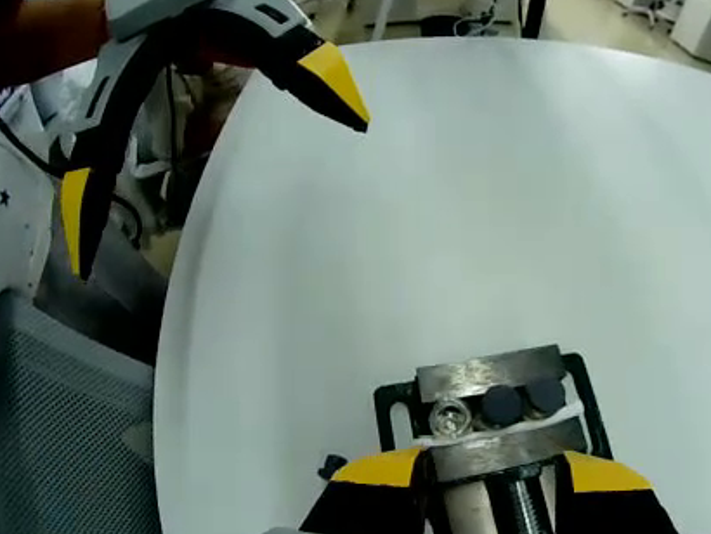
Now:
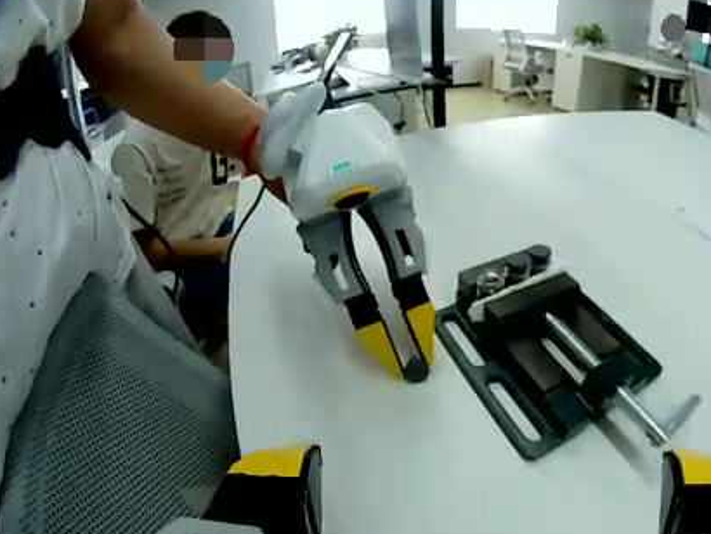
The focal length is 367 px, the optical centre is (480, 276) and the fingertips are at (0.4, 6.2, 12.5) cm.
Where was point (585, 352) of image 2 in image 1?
out of view
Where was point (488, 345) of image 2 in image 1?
[422, 488]
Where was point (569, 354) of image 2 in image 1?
out of view
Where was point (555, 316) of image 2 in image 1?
[523, 484]
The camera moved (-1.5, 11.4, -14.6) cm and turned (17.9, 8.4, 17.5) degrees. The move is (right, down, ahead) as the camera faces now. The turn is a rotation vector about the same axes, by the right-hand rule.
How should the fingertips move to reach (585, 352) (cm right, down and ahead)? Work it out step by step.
Same point in image 1: out of view, so can't triangulate
Depth ≈ 24.4 cm
Right of the camera ≈ 7.2 cm
Down from the camera ≈ 5.3 cm
Offset = (right, down, depth) − fingertips = (7.2, 5.3, 24.4) − (0.4, 6.2, 12.5) = (6.8, -0.9, 11.9) cm
Is that point where the fingertips would close? no
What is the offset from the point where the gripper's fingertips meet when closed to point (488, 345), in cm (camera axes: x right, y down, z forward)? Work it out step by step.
Same point in image 1: (422, 488)
Lens distortion: large, but it mostly cancels out here
Corrected for the turn = (422, 488) rotated by (-17.9, -8.4, -17.5) degrees = (450, 711)
Disparity in y = 711 − 345 = 366 px
Pixels from centre = 711 − 276 = 435 px
Depth = (focal length × move down − pixels from centre × move ahead) ÷ disparity = (367 × 11.4 − 435 × (-14.6)) ÷ 366 = (4183.8 − (-6351)) ÷ 366 = 10534.8 ÷ 366 = 28.8 cm
Right of the camera = (x − centre x) × depth ÷ focal length = (488 − 480) × 28.8 ÷ 367 = 0.6 cm
Down from the camera = (y − centre y) × depth ÷ focal length = (345 − 276) × 28.8 ÷ 367 = 5.4 cm
Offset = (right, down, depth) − fingertips = (0.6, 5.4, 28.8) − (0.4, 6.2, 12.5) = (0.2, -0.8, 16.3) cm
Is that point where the fingertips would close? no
